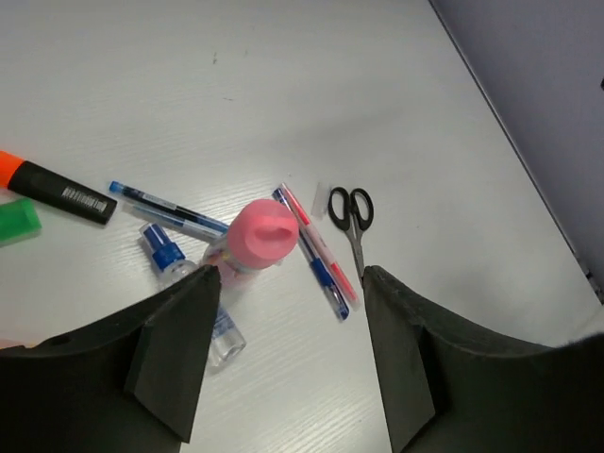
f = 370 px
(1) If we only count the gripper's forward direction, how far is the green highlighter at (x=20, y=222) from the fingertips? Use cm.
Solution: 9.5 cm
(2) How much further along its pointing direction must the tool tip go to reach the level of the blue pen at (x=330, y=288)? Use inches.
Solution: 4.3 in
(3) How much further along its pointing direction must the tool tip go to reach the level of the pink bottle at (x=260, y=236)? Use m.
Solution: 0.060 m
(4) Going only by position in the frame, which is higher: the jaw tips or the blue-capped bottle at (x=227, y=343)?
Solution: the jaw tips
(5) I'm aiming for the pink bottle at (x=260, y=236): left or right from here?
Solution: left
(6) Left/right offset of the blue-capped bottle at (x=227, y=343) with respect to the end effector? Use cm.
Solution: left 5.6 cm
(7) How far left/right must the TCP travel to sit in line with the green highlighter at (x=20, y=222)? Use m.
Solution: left 0.205 m
